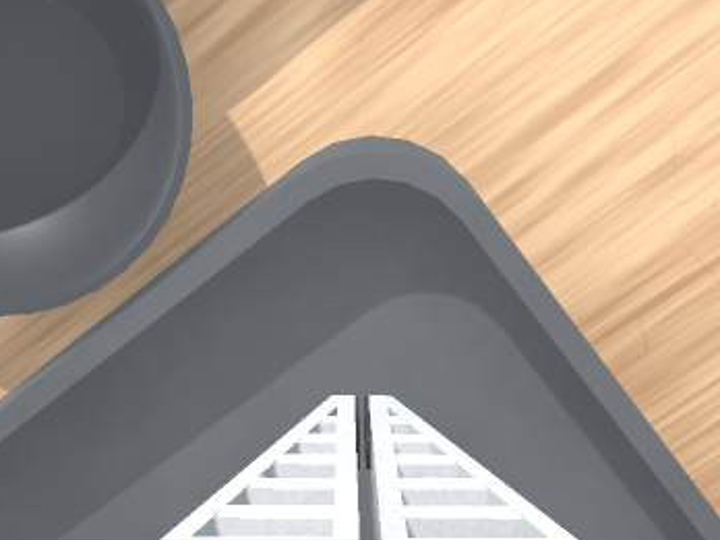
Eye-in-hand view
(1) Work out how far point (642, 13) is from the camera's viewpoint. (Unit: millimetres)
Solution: 266 millimetres
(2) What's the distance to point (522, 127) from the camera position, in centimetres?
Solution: 27.5 centimetres
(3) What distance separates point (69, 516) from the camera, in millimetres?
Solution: 309 millimetres
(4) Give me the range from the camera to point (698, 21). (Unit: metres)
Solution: 0.266 metres
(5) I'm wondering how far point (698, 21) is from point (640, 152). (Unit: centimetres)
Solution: 4.2 centimetres
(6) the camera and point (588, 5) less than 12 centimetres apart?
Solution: no
